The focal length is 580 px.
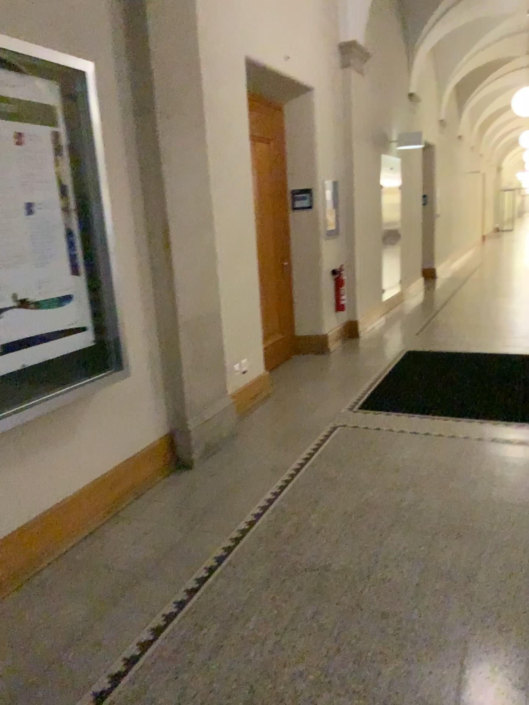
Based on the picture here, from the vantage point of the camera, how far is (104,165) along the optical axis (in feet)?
9.08

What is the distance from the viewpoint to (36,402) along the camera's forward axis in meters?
2.46

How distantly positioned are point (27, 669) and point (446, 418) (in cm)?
312

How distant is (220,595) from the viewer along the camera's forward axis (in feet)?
7.60

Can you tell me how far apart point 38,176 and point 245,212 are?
6.88ft

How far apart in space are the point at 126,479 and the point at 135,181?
5.37 ft

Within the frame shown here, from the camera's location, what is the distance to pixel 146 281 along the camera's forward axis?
3.33 metres

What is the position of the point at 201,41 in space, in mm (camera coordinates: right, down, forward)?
(-387, -1889, 3627)

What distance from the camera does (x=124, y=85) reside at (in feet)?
10.1

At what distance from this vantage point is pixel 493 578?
2.33 m

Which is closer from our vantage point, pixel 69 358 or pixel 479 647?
pixel 479 647

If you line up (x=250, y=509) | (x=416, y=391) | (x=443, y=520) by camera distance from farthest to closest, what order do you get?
1. (x=416, y=391)
2. (x=250, y=509)
3. (x=443, y=520)

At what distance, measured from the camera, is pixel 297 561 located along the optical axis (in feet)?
8.25

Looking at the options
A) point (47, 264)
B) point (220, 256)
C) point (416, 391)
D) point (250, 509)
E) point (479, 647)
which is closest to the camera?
point (479, 647)

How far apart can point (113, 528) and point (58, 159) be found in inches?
69.8

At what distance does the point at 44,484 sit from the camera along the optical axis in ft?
8.73

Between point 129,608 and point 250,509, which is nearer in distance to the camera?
point 129,608

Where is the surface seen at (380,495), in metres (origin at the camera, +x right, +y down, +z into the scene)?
(0.62, 0.80, 3.08)

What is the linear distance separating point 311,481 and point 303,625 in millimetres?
1197

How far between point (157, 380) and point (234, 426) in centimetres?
97

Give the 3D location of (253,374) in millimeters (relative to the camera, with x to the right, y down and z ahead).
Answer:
(-79, 238, 4645)

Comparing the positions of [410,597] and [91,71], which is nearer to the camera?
[410,597]

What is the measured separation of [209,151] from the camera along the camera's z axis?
3.95 m
